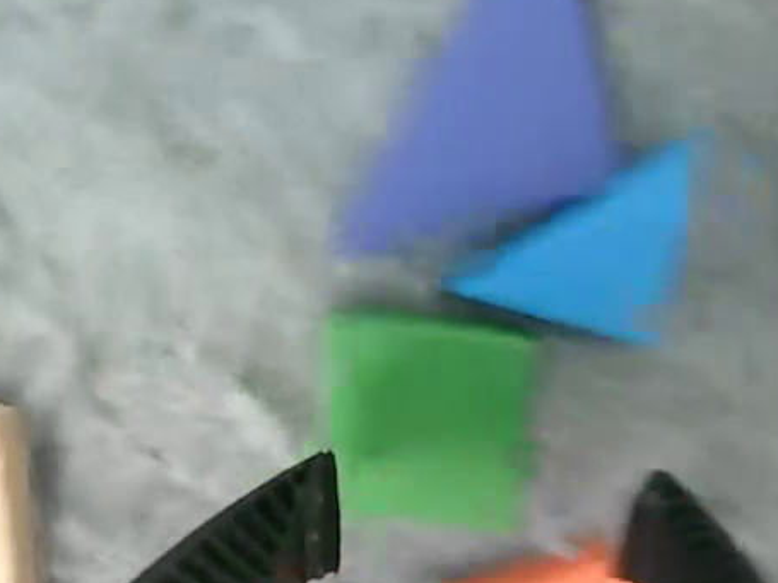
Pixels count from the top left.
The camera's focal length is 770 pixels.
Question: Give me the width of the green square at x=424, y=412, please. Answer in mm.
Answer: 34 mm

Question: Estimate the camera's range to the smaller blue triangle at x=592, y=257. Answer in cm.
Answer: 12.7 cm

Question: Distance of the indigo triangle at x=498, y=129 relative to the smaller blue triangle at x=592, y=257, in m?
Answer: 0.026 m

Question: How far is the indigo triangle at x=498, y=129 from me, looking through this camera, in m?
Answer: 0.122 m

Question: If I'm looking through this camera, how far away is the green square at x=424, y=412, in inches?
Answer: 5.2 in

